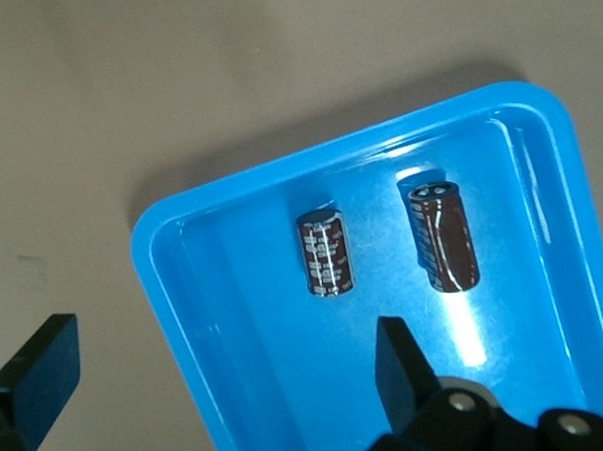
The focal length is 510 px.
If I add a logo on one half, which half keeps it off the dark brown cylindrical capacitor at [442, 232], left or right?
Left.

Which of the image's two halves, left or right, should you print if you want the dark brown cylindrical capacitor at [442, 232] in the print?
Right.

